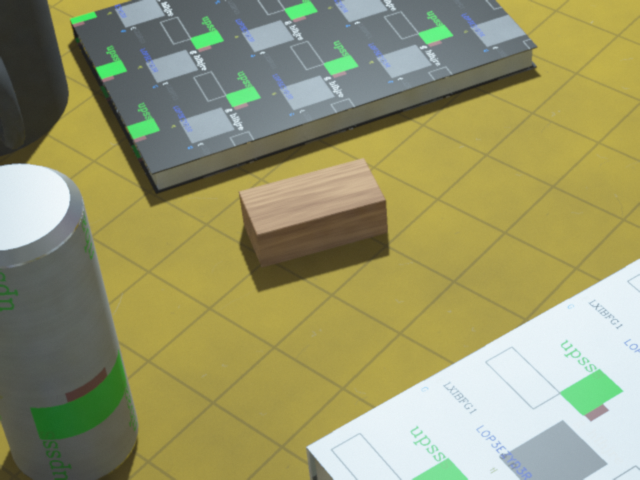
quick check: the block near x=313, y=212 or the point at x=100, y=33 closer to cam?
The block near x=313, y=212
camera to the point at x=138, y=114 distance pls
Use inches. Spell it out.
Thirty inches
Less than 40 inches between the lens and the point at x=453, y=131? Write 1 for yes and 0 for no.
1
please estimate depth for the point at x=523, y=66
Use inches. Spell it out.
Thirty-one inches
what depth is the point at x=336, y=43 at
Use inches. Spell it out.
Thirty-one inches
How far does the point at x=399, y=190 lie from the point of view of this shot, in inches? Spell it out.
Twenty-nine inches
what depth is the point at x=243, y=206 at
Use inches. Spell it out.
Twenty-eight inches
